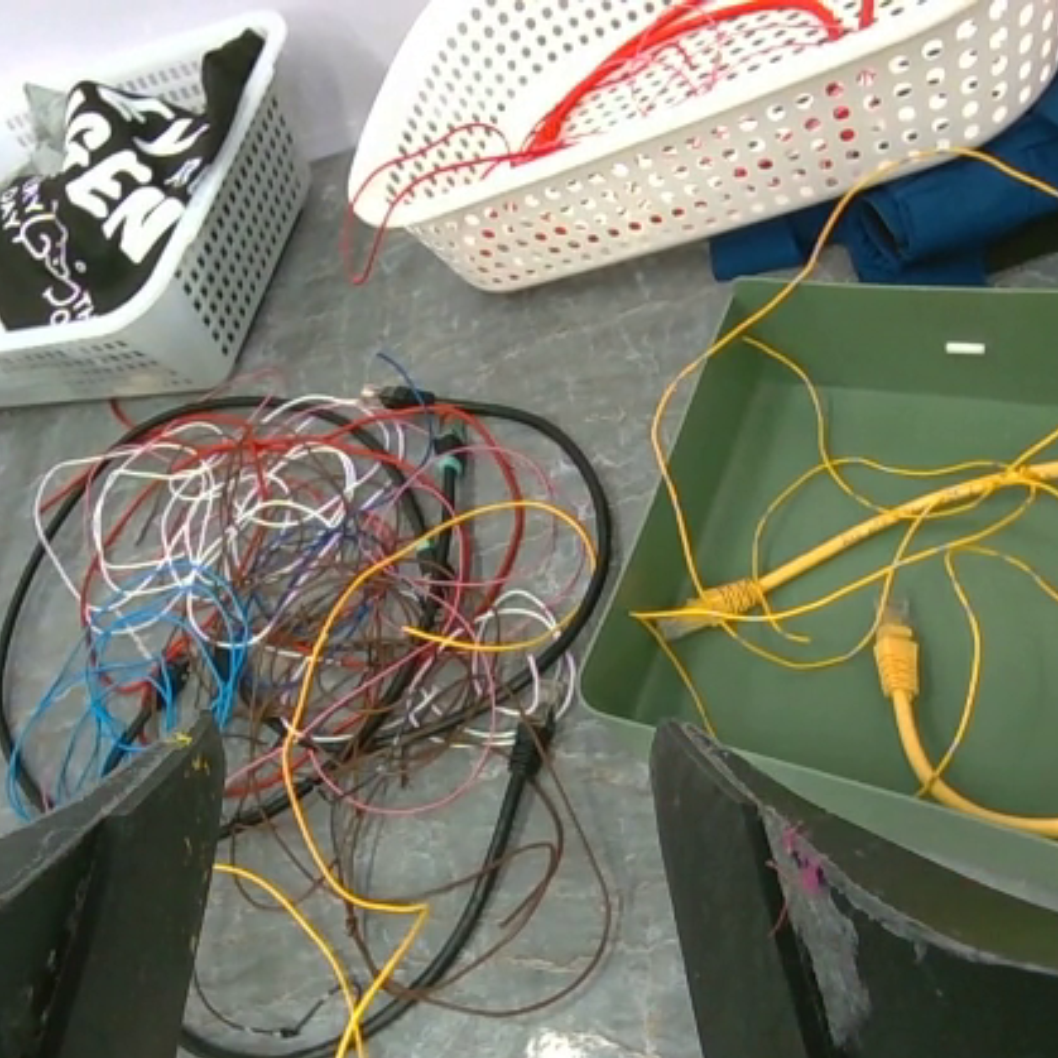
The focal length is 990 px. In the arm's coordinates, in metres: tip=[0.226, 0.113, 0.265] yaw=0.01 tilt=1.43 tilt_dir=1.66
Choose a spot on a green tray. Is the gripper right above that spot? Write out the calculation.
Green tray: pixel (1056, 728)
Where the gripper would land: (757, 1002)
Error right in the image: about 0.117 m
Error up in the image: about 0.081 m
Image right, in the arm's axes = (cos(yaw), sin(yaw)) = (cos(0.01), sin(0.01)) = (1.000, 0.010)
Image up, in the arm's axes = (-sin(yaw), cos(yaw)) = (-0.010, 1.000)
Move = error right * image right + error up * image up = 0.117 * (1.000, 0.010) + 0.081 * (-0.010, 1.000) = (0.116, 0.082) m
New position = tip + move = (0.226, 0.113) + (0.116, 0.082) = (0.342, 0.195) m
Distance to move = sqrt(0.116^2 + 0.082^2) = 0.142 m
Lined up (within 0.02 m)? 0.142 >= 0.02, so no
